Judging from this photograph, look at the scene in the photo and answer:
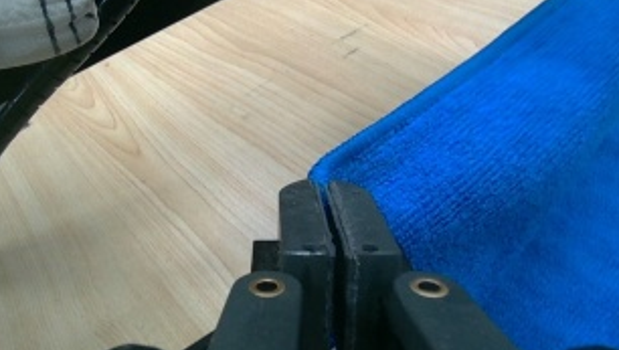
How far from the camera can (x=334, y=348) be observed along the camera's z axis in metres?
0.081

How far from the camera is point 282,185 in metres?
0.254

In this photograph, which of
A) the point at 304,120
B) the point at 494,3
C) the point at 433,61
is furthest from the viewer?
the point at 494,3

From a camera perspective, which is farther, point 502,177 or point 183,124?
point 183,124

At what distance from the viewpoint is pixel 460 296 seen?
6.8 cm

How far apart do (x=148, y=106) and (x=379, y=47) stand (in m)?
0.180

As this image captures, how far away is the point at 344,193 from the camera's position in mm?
100

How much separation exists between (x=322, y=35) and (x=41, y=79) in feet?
0.762

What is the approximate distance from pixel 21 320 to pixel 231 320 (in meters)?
0.206

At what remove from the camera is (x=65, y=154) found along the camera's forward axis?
295 millimetres

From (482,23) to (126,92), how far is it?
0.282m

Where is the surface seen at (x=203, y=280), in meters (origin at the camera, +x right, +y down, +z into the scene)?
(-0.053, 0.053, 0.215)

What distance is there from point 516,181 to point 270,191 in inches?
5.26

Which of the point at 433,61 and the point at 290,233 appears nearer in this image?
the point at 290,233

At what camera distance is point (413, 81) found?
30.7 cm

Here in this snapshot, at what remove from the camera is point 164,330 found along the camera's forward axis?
0.199 m

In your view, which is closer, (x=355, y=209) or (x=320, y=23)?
(x=355, y=209)

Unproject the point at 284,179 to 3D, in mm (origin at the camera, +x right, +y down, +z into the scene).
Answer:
(-15, 3, 257)

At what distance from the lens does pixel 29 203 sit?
26.6 centimetres

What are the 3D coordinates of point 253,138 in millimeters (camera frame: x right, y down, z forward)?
(-36, -23, 285)

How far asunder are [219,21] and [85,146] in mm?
176

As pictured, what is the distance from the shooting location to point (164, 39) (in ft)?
1.282

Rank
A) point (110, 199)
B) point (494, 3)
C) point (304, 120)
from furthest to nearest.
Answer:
point (494, 3) > point (304, 120) > point (110, 199)
